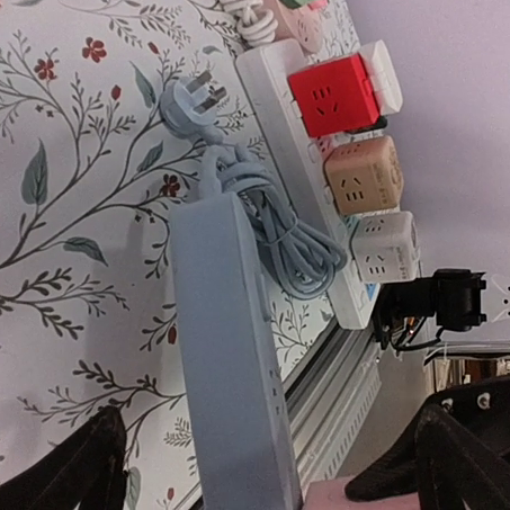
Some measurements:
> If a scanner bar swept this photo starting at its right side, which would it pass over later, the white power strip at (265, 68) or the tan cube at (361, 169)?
the white power strip
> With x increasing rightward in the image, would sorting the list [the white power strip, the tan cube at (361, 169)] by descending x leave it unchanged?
no
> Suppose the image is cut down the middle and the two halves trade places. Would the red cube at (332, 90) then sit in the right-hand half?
no
